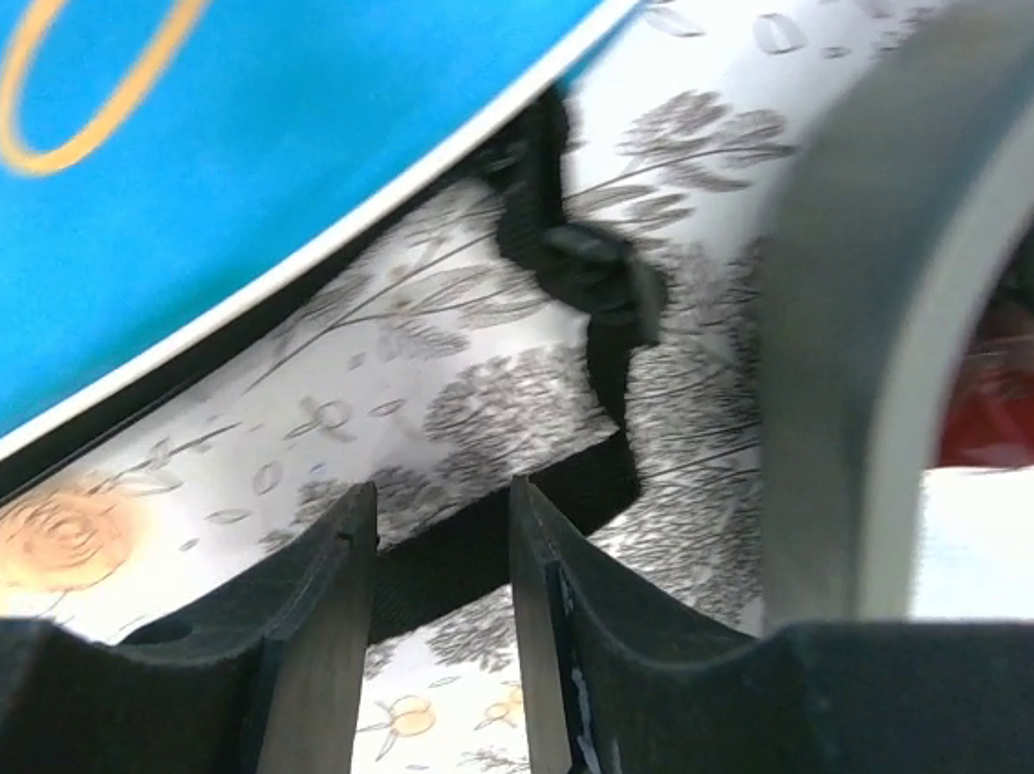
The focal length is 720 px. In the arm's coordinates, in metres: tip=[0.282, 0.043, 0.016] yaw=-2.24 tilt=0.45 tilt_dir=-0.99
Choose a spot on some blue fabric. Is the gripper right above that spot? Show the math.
Blue fabric: pixel (321, 74)
Going straight down, the gripper lands at: (437, 481)
Error right in the image ~ -0.019 m
Error up in the image ~ 0.081 m
Image right, in the arm's axes = (cos(yaw), sin(yaw)) = (cos(-2.24), sin(-2.24)) = (-0.620, -0.784)
Image up, in the arm's axes = (-sin(yaw), cos(yaw)) = (0.784, -0.620)
Move = error right * image right + error up * image up = -0.019 * (-0.620, -0.784) + 0.081 * (0.784, -0.620) = (0.075, -0.035) m
New position = tip + move = (0.282, 0.043) + (0.075, -0.035) = (0.357, 0.008) m
Length of the move = sqrt(0.075**2 + (-0.035)**2) = 0.083 m
Lined up (within 0.02 m)? 0.083 >= 0.02, so no
